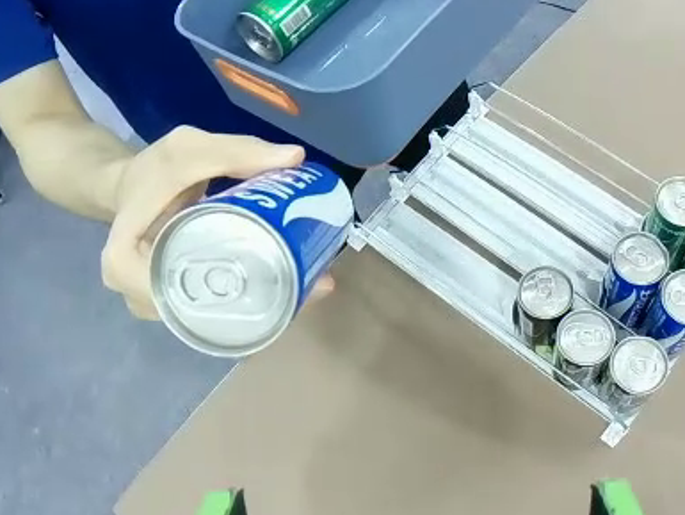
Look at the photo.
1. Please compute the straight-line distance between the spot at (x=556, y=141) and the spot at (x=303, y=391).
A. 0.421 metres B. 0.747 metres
A
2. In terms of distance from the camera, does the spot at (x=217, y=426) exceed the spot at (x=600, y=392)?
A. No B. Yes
B
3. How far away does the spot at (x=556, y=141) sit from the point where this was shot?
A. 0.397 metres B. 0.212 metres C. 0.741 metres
C
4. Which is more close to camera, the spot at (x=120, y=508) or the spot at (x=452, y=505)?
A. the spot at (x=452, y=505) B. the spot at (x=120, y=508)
A
